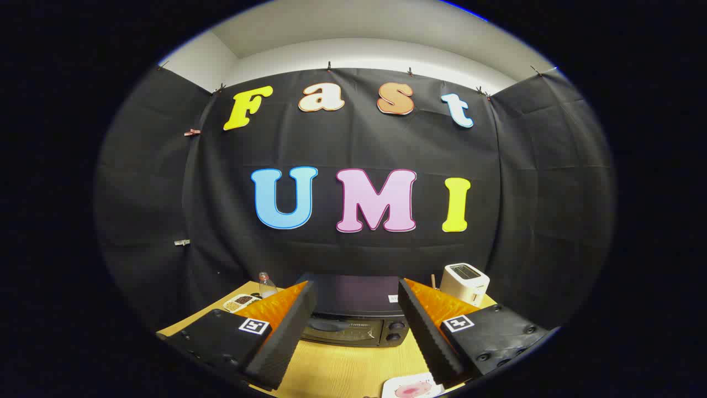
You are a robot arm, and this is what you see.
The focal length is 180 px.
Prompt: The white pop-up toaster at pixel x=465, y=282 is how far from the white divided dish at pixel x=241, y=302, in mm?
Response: around 922 mm

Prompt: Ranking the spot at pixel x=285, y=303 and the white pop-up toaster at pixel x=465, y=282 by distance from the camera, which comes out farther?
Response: the white pop-up toaster at pixel x=465, y=282

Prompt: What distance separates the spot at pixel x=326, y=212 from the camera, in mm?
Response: around 761 mm

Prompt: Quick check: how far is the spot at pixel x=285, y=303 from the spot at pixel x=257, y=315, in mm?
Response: around 27 mm

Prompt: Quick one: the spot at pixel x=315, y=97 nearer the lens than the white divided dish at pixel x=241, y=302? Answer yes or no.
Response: no

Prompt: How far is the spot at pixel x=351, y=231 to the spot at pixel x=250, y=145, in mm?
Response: around 714 mm

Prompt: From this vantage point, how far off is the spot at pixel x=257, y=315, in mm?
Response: around 69 mm

